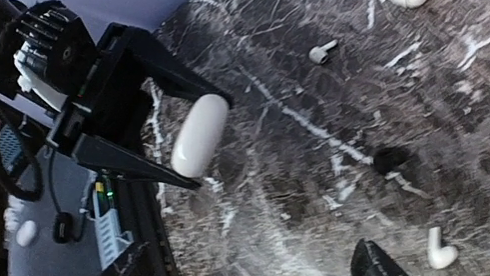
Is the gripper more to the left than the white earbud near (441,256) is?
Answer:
Yes
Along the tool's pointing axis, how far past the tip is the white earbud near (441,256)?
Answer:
Roughly 6.2 cm
